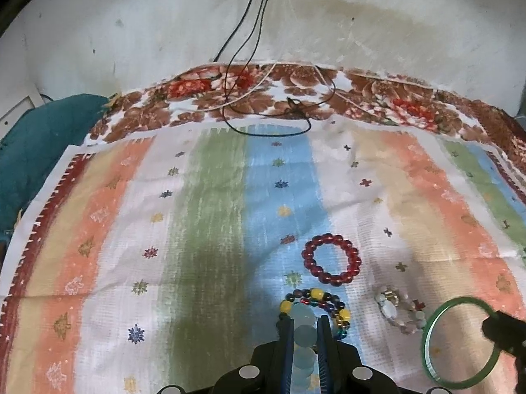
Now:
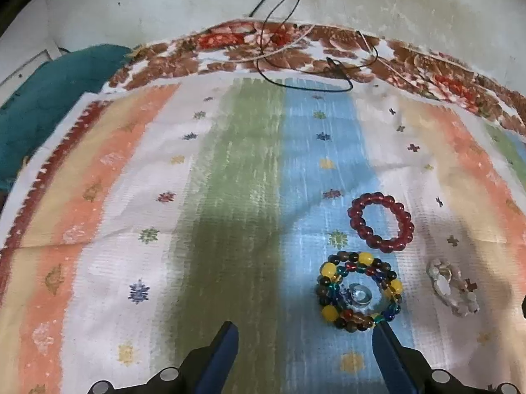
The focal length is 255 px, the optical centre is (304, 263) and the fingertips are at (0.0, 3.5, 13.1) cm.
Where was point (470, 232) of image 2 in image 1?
[420, 256]
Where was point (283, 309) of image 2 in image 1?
[251, 342]
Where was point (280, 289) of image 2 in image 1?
[247, 327]
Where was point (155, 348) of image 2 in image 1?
[153, 379]
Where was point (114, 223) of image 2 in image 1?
[109, 277]
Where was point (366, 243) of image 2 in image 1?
[318, 280]
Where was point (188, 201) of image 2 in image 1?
[170, 255]
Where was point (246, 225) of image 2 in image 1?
[218, 274]
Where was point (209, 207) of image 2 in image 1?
[187, 260]
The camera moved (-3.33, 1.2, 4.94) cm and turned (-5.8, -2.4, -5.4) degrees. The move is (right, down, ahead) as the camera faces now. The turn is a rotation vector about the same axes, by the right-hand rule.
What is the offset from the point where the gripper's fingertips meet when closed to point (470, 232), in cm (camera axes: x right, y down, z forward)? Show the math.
Same point in image 1: (420, 256)
Lens distortion: too large to triangulate
Estimated depth ≈ 27.0 cm
Right of the camera ≈ 20.9 cm
Down from the camera ≈ -3.9 cm
From the fingertips = (right, down, depth) − fingertips = (20.9, -3.9, 27.0) − (0.0, 3.5, 13.1) = (20.9, -7.4, 13.9) cm
Would closing now pinch that exact spot? no
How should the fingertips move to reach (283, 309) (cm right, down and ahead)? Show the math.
Same point in image 1: (251, 342)
Lens distortion: too large to triangulate
Estimated depth ≈ 20.8 cm
Right of the camera = (x − centre x) × depth / focal length = (283 − 304) × 20.8 / 255 = -1.7 cm
Down from the camera = (y − centre y) × depth / focal length = (309 − 263) × 20.8 / 255 = 3.8 cm
From the fingertips = (right, down, depth) − fingertips = (-1.7, 3.8, 20.8) − (0.0, 3.5, 13.1) = (-1.7, 0.3, 7.7) cm
Would closing now pinch that exact spot? no
